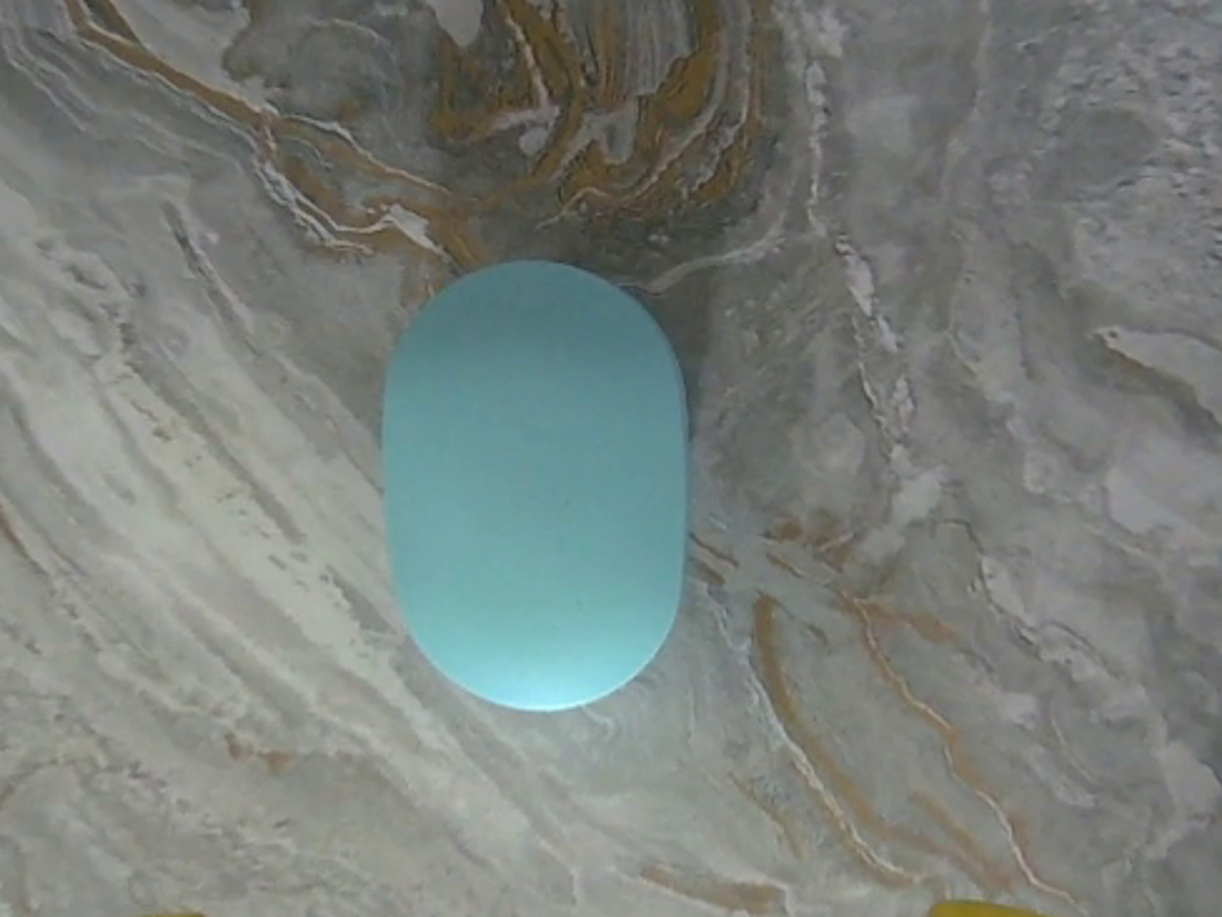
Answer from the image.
### What gripper opening do I need for the smooth blue case? Measure in meters. Tell me briefly.
Looks like 0.040 m.

### What's the camera's distance to the smooth blue case? Measure in meters. Tell me briefly.
About 0.126 m.

### The smooth blue case length? Measure in meters. Tell me briefly.
Roughly 0.059 m at its longest.

